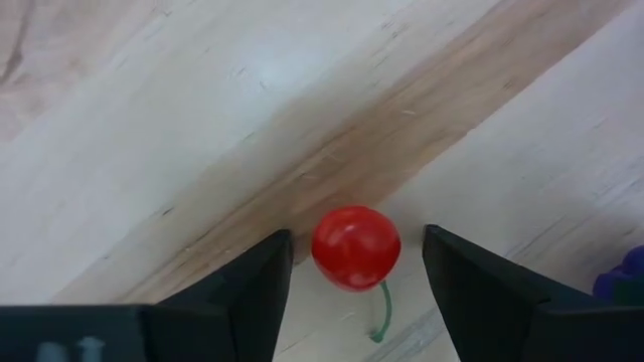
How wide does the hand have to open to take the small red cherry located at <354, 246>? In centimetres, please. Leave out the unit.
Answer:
2.6
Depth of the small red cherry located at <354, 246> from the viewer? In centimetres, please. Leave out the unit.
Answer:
9.3
